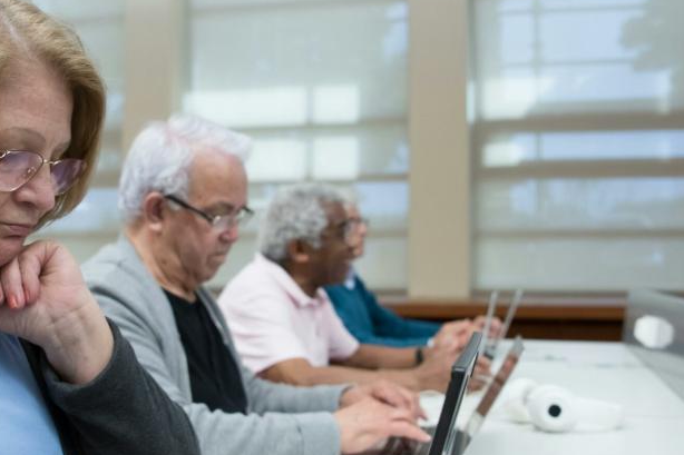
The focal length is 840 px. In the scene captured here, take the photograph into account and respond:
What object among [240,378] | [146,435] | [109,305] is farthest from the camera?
[240,378]

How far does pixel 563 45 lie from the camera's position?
18.4ft

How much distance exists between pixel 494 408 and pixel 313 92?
13.3ft

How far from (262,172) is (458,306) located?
1781 mm

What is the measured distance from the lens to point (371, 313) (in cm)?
425

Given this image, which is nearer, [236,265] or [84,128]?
[84,128]

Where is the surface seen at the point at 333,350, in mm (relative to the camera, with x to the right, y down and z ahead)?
(-35, 488, 3286)

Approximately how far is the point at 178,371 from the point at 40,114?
0.79 metres

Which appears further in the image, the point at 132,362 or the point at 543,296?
the point at 543,296

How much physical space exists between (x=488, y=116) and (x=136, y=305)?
443 centimetres

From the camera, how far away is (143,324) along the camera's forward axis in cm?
157

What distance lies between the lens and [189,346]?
6.06 ft

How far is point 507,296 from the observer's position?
5.42m

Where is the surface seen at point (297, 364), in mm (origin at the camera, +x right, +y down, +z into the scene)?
(-132, 407, 2469)

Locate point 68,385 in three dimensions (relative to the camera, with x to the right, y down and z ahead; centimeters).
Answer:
(-34, 19, 101)

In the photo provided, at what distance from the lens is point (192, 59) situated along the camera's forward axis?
240 inches

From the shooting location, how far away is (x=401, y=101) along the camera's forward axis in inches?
226

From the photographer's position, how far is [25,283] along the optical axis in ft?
3.28

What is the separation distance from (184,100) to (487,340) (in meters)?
3.79

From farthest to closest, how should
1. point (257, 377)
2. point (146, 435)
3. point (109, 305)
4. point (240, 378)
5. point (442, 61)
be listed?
point (442, 61)
point (257, 377)
point (240, 378)
point (109, 305)
point (146, 435)

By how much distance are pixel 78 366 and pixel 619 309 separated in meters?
4.17

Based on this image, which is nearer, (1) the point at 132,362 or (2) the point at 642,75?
(1) the point at 132,362

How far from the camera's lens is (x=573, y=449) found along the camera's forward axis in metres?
1.70
